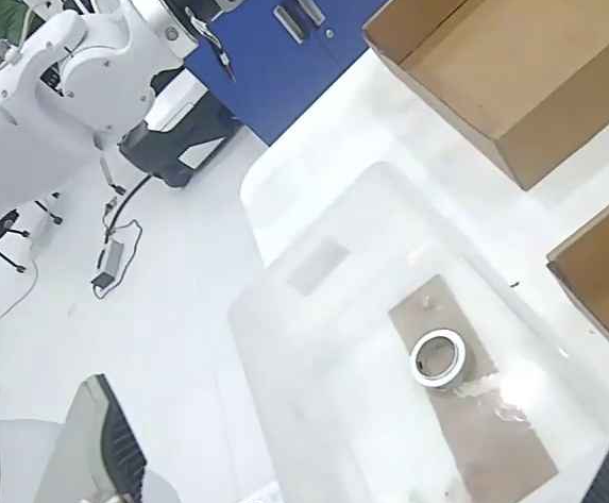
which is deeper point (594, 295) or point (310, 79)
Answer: point (310, 79)
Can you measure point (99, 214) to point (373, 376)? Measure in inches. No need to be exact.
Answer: 114
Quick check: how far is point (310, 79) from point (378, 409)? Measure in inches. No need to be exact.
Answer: 52
